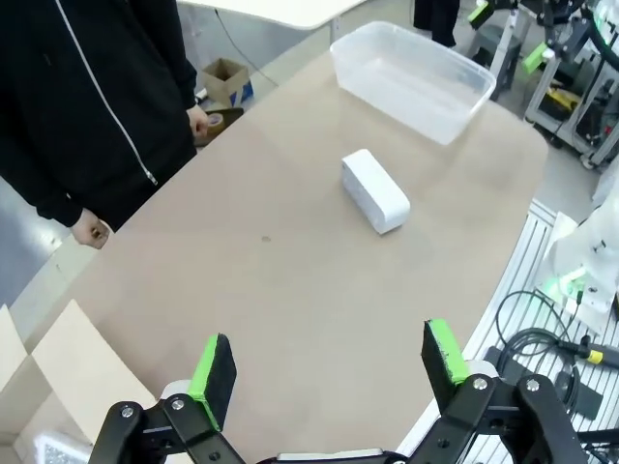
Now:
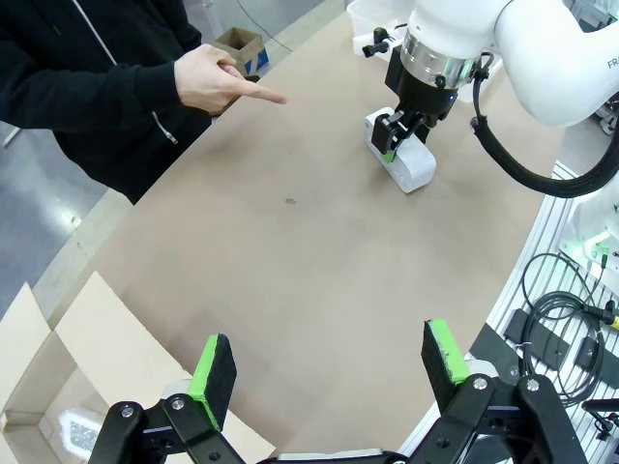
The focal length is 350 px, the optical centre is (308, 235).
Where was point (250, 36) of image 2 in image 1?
[236, 67]
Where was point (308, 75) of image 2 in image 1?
[290, 113]
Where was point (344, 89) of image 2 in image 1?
[325, 128]
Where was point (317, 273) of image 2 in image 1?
[292, 310]
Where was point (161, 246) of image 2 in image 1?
[138, 277]
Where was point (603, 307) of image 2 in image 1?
[578, 342]
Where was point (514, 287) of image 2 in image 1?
[487, 325]
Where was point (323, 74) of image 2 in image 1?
[305, 113]
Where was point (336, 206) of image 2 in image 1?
[312, 244]
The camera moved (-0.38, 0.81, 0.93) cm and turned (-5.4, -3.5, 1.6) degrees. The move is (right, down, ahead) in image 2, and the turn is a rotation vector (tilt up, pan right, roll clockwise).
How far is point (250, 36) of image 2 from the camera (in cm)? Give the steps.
In image 1: (236, 67)
Lens distortion: too large to triangulate
Depth ~ 183.8 cm
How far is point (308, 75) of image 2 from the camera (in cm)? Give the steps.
In image 1: (290, 113)
Lens distortion: too large to triangulate
Depth ~ 67.7 cm
